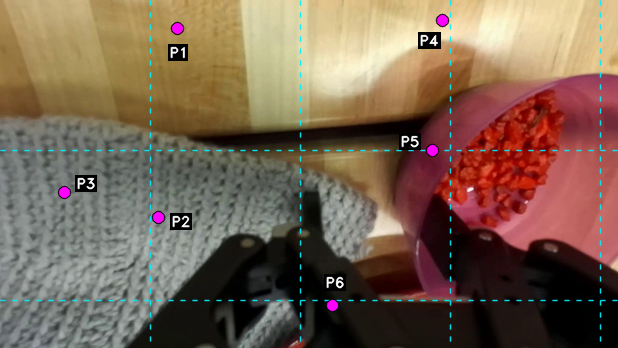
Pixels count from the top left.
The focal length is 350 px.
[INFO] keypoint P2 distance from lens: 152 mm
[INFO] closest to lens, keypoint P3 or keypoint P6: keypoint P6
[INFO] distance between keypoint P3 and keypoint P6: 119 mm
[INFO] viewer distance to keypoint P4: 155 mm
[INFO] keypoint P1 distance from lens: 136 mm
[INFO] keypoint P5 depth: 152 mm
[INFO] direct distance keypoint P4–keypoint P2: 150 mm
